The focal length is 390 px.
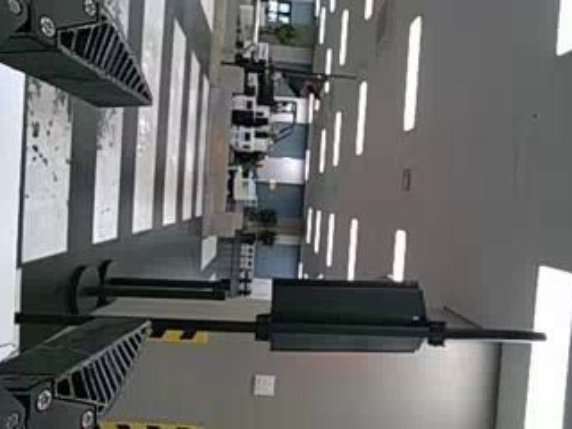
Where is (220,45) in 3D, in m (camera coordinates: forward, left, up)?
(6.610, 1.117, 2.901)

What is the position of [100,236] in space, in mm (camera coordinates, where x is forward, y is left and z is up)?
(2656, 1268, -154)

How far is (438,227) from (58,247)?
304.0 centimetres

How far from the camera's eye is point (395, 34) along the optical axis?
5271 mm

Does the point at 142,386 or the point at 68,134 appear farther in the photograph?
the point at 142,386

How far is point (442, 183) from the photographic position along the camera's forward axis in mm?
3582

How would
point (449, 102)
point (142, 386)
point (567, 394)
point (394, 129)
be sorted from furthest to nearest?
point (394, 129) > point (449, 102) > point (142, 386) > point (567, 394)

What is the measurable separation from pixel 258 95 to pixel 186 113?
17.568 ft

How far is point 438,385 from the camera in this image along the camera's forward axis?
247.7cm

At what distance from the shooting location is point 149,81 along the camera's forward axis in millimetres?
3433

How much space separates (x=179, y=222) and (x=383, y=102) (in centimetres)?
339.1

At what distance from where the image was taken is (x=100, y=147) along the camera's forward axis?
8.403 ft

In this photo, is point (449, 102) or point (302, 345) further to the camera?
point (449, 102)

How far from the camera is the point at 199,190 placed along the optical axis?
20.541 feet

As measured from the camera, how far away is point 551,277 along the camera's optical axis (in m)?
2.086

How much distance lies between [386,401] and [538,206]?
152.1cm

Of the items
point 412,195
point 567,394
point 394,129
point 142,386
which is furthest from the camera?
point 394,129

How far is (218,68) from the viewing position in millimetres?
6694

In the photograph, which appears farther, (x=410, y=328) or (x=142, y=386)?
(x=142, y=386)

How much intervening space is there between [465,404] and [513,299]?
0.755 m

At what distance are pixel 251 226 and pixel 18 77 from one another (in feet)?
40.053

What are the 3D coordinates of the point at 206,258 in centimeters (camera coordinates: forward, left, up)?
(737.3, 150.8, -83.3)

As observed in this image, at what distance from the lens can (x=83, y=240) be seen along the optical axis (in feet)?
7.893
